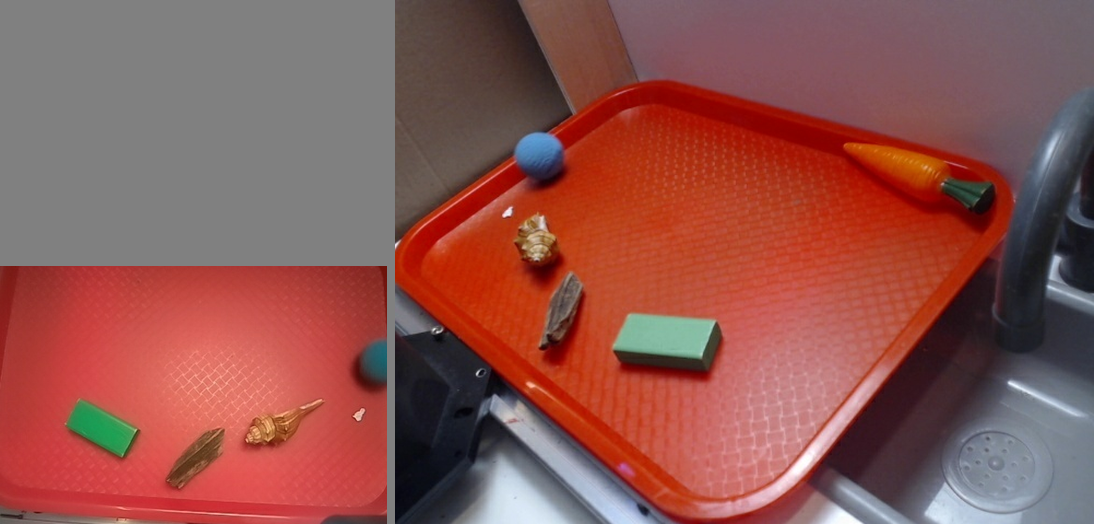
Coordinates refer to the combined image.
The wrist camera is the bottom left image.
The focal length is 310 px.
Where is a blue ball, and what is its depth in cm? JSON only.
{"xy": [381, 359], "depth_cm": 26.3}
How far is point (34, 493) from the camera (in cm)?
27.0
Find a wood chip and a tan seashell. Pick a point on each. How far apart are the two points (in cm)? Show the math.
Wood chip: at (195, 457), depth: about 26.5 cm
Tan seashell: at (279, 425), depth: about 26.7 cm
Gap in the image plane: about 7.7 cm
Depth gap = 26.7 - 26.5 = 0.2 cm
Total distance = sqrt(gap in the image plane^2 + depth gap^2) = sqrt(7.7^2 + 0.2^2) = 7.7 cm
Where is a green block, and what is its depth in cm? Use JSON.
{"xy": [101, 428], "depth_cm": 27.0}
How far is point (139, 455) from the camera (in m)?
0.278
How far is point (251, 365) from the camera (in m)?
0.287
